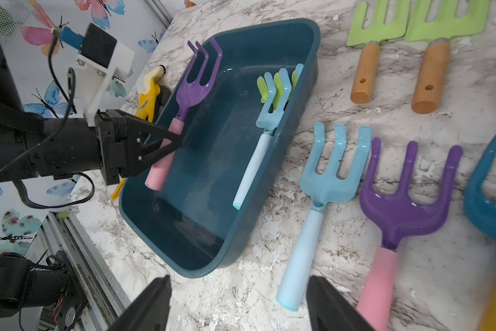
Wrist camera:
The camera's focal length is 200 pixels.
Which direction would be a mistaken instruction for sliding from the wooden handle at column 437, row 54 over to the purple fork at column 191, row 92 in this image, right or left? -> Right
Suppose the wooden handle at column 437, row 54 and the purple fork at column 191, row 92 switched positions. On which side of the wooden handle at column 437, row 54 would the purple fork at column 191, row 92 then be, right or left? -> Right
